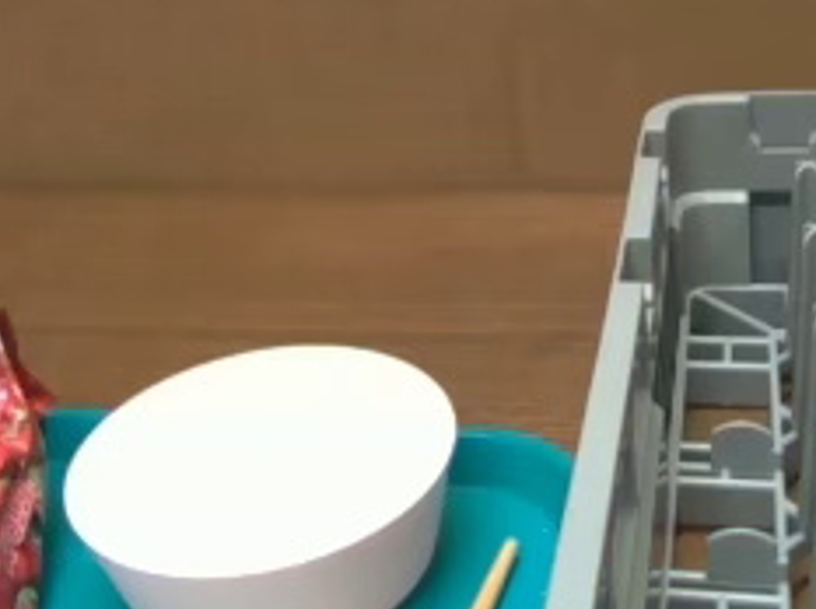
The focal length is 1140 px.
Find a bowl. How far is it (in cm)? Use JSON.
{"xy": [264, 498], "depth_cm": 37.2}
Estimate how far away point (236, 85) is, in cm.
64.4
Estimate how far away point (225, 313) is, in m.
0.537
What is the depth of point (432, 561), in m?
0.368
